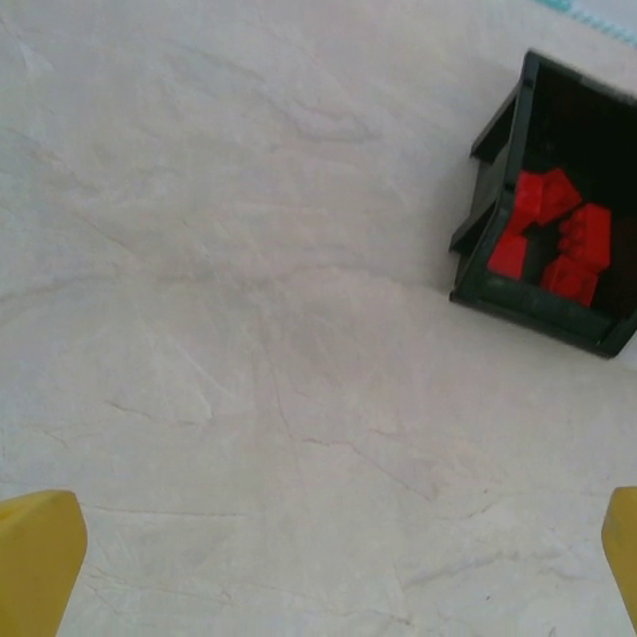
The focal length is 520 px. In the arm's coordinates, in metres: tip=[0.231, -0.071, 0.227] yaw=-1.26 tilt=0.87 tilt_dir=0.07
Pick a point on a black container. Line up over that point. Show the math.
Black container: pixel (563, 120)
Spot straight below the gripper: (237, 527)
Offset right in the image ~ 0.219 m
Offset up in the image ~ 0.283 m
Image right, in the arm's axes = (cos(yaw), sin(yaw)) = (cos(-1.26), sin(-1.26)) = (0.306, -0.952)
Image up, in the arm's axes = (-sin(yaw), cos(yaw)) = (0.952, 0.306)
Move = offset right * image right + offset up * image up = 0.219 * (0.306, -0.952) + 0.283 * (0.952, 0.306) = (0.336, -0.122) m
New position = tip + move = (0.231, -0.071) + (0.336, -0.122) = (0.567, -0.193) m
Length of the move = sqrt(0.336**2 + (-0.122)**2) = 0.357 m
Already lined up (within 0.02 m)? 0.357 >= 0.02, so no
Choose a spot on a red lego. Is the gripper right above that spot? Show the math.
Red lego: pixel (587, 232)
Spot straight below the gripper: (237, 527)
Offset right in the image ~ 0.231 m
Offset up in the image ~ 0.194 m
Image right, in the arm's axes = (cos(yaw), sin(yaw)) = (cos(-1.26), sin(-1.26)) = (0.306, -0.952)
Image up, in the arm's axes = (-sin(yaw), cos(yaw)) = (0.952, 0.306)
Move = offset right * image right + offset up * image up = 0.231 * (0.306, -0.952) + 0.194 * (0.952, 0.306) = (0.255, -0.161) m
New position = tip + move = (0.231, -0.071) + (0.255, -0.161) = (0.486, -0.232) m
Length of the move = sqrt(0.255**2 + (-0.161)**2) = 0.302 m
Lined up (within 0.02 m)? 0.302 >= 0.02, so no
